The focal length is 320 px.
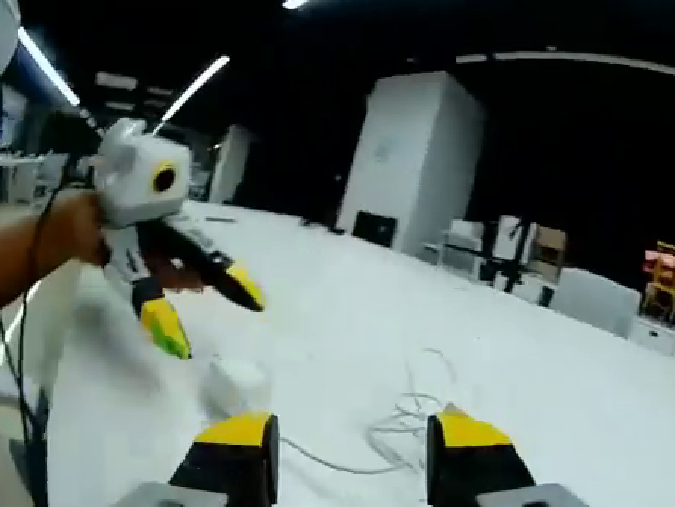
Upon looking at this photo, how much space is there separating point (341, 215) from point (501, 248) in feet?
5.61

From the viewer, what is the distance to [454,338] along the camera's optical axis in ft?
1.55

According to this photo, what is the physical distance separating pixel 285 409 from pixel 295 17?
3.37 metres

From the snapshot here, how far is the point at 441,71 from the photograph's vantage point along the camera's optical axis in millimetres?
2672

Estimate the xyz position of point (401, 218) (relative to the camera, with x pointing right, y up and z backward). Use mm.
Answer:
(591, 322, -2901)

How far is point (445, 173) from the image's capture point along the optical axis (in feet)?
9.88

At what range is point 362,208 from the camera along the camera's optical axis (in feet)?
10.51

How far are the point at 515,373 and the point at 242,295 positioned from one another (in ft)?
1.19

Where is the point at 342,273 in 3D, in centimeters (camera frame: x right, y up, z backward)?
(1.2, -4.7, -75.9)

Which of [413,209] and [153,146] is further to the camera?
[413,209]

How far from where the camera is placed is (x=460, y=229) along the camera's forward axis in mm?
2599

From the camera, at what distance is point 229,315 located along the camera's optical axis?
37.1cm

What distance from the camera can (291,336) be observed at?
35.9 centimetres

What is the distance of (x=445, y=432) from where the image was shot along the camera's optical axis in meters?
0.09

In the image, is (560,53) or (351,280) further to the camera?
(560,53)

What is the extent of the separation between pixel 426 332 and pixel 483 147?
11.445 feet

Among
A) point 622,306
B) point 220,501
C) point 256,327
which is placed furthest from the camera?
point 622,306

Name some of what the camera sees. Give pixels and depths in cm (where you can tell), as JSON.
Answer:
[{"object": "white pillar", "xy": [407, 164], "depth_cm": 288.4}, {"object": "adapter", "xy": [233, 383], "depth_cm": 19.9}, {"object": "cable", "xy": [404, 418]}]
